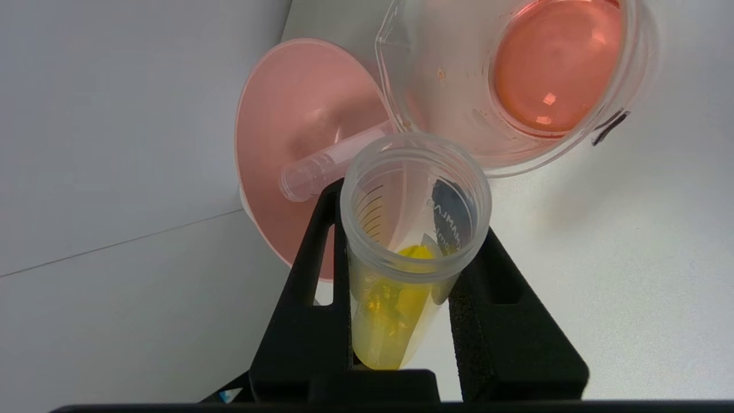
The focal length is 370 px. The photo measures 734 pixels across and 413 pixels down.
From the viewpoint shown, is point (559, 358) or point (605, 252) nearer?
point (559, 358)

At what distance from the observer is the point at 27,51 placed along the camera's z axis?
0.686 feet

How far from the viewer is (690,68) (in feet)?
0.542

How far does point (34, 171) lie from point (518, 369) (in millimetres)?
321

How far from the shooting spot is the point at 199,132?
330 mm

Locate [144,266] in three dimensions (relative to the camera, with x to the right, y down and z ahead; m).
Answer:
(-0.229, 0.066, 0.385)

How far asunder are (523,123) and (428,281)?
15.9 cm

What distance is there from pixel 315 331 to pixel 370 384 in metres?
0.016

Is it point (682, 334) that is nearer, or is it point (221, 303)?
point (682, 334)

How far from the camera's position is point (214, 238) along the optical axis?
0.438 metres

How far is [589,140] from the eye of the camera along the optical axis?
196 millimetres

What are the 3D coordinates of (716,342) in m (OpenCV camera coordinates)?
(0.176, 0.069, 0.183)

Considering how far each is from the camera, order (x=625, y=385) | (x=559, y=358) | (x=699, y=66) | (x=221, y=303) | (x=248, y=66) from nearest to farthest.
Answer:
(x=559, y=358)
(x=699, y=66)
(x=625, y=385)
(x=248, y=66)
(x=221, y=303)

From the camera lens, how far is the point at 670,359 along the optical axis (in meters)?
0.197

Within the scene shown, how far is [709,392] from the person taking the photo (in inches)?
7.46

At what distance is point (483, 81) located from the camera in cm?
21.5

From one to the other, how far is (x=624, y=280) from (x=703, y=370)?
0.055m

